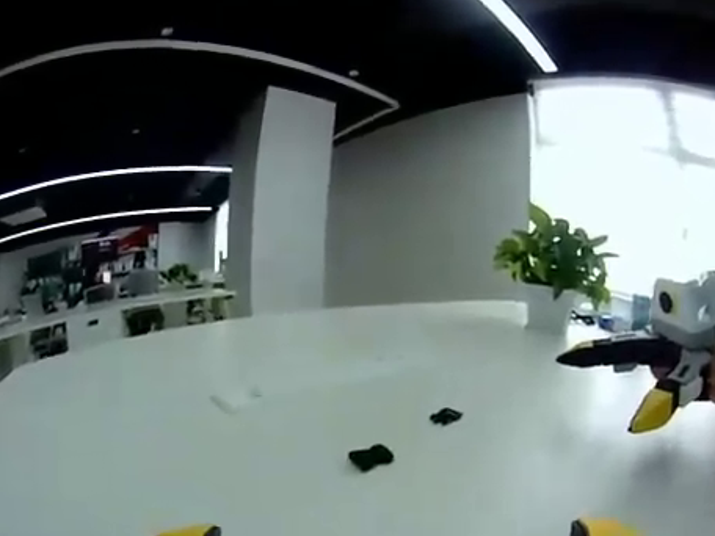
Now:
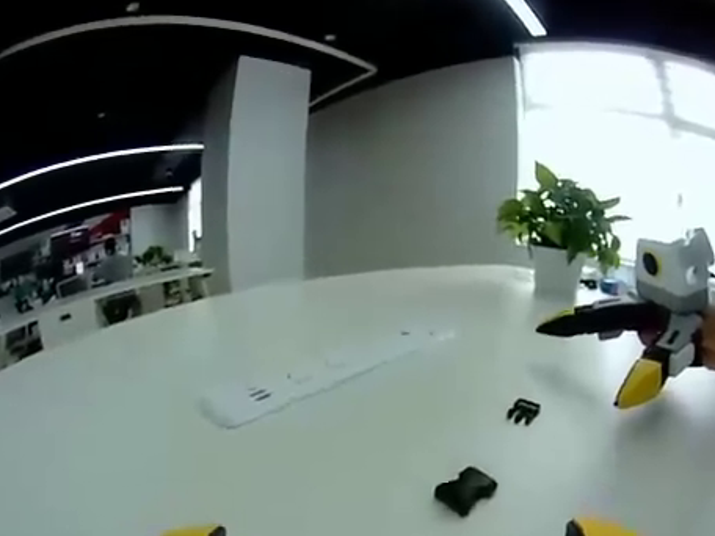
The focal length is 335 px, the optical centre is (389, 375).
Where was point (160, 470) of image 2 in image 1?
[181, 434]
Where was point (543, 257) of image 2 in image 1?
[534, 294]
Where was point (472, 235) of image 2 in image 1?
[485, 271]
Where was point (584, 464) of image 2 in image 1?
[477, 455]
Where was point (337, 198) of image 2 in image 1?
[358, 229]
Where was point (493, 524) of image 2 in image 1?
[384, 479]
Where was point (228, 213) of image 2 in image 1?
[252, 239]
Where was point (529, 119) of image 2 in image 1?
[541, 156]
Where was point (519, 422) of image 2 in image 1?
[440, 424]
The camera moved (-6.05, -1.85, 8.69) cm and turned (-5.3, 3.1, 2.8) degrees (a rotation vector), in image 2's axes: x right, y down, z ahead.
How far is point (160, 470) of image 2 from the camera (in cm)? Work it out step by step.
Same point in image 1: (181, 434)
Lens distortion: too large to triangulate
Depth by eye ≈ 16.0 cm
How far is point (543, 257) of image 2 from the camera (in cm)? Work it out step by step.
Same point in image 1: (534, 294)
Lens distortion: too large to triangulate
Depth by eye ≈ 80.3 cm
